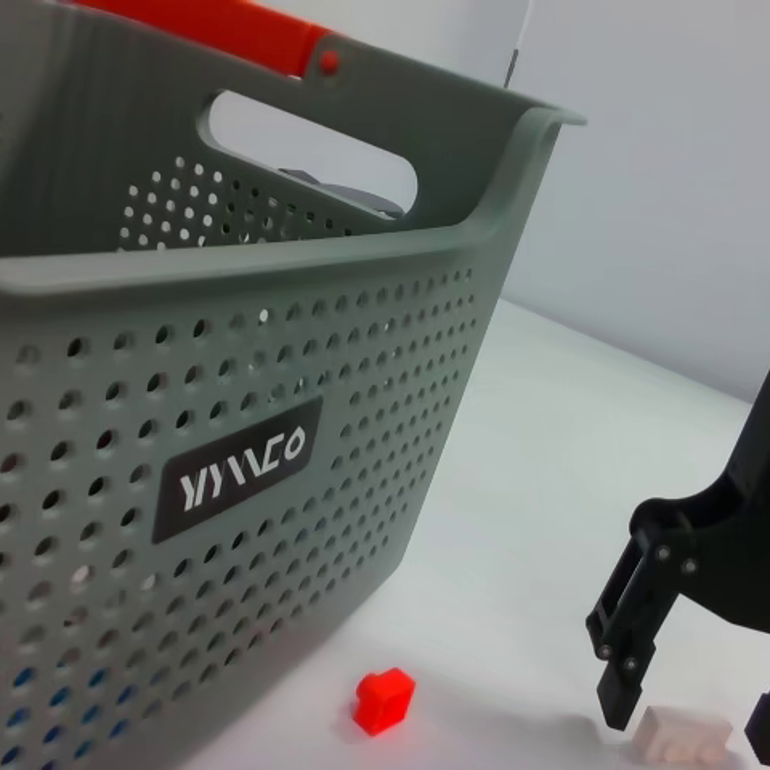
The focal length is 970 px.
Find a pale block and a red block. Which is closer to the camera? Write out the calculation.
Pale block: at (682, 740), depth ≈ 34.2 cm
Red block: at (382, 700), depth ≈ 31.1 cm
Compare the depths: 31.1 < 34.2
Closer to the camera: red block
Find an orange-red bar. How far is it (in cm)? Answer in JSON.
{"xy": [236, 26], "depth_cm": 42.1}
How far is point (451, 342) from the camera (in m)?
0.326
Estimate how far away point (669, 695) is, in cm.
38.0
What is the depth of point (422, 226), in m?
0.396
